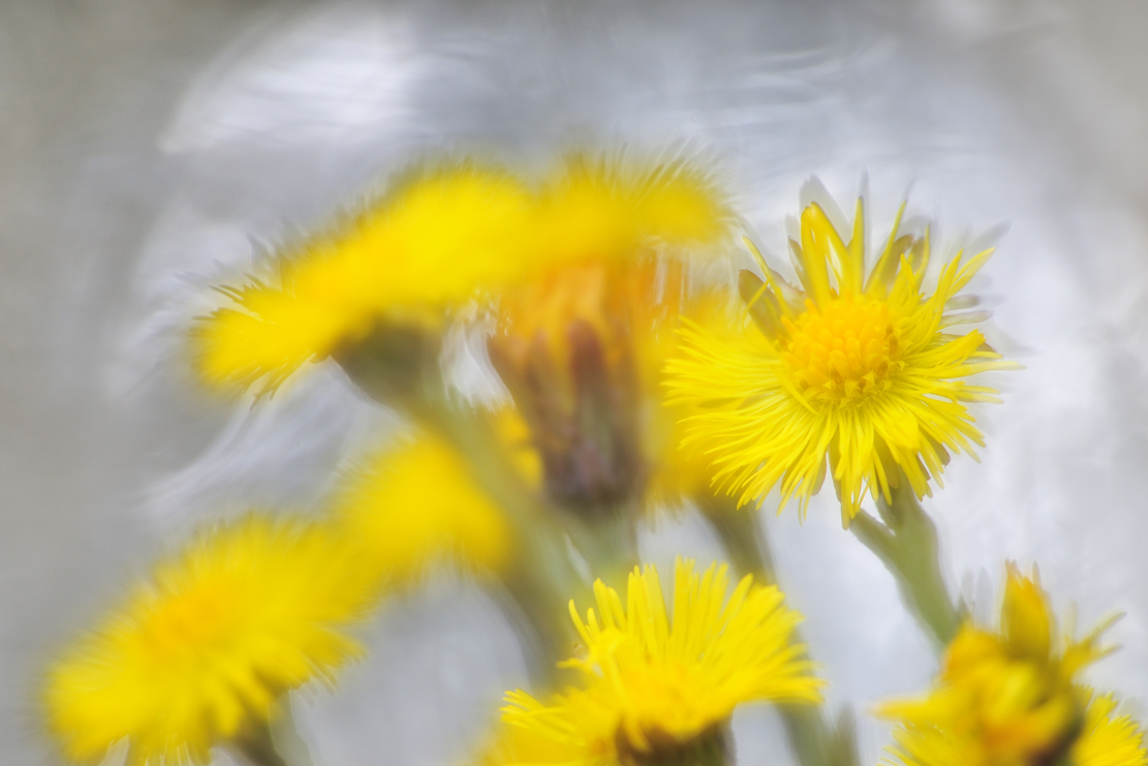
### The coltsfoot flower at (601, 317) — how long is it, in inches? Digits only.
1

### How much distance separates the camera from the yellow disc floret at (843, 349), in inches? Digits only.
4

